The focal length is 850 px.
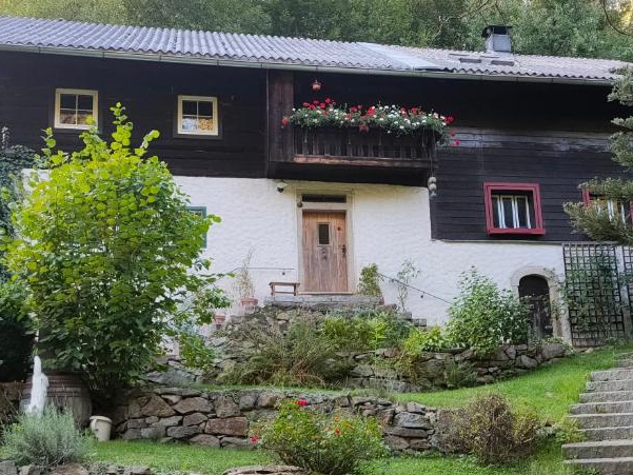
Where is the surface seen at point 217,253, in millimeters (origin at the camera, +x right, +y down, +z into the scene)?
(-1720, 282, 14987)

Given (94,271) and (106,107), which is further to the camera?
(106,107)

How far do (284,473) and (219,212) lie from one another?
912 centimetres

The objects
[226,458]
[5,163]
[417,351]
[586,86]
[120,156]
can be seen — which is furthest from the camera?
[586,86]

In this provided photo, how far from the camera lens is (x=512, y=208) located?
53.9 ft

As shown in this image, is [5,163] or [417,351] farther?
[5,163]

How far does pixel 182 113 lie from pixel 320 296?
4.41 meters

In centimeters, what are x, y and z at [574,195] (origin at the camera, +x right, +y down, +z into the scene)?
(510, -84, 1649)

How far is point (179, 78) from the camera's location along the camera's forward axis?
15865 millimetres

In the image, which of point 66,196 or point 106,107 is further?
point 106,107

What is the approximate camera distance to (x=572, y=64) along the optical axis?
63.4ft

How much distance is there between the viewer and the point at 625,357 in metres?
12.2

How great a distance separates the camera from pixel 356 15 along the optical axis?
81.2ft

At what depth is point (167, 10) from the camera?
2381 cm

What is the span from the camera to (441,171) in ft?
53.5

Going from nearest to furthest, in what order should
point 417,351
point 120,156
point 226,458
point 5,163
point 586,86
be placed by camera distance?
1. point 226,458
2. point 120,156
3. point 417,351
4. point 5,163
5. point 586,86

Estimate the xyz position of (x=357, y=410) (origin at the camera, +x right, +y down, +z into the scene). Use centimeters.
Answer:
(46, 191, 931)

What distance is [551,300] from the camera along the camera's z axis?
1526cm

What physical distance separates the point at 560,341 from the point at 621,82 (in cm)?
404

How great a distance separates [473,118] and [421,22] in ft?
35.7

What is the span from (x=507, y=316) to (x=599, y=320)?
120 inches

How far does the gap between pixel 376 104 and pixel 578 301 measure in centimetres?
531

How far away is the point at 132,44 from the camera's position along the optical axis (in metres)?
15.2
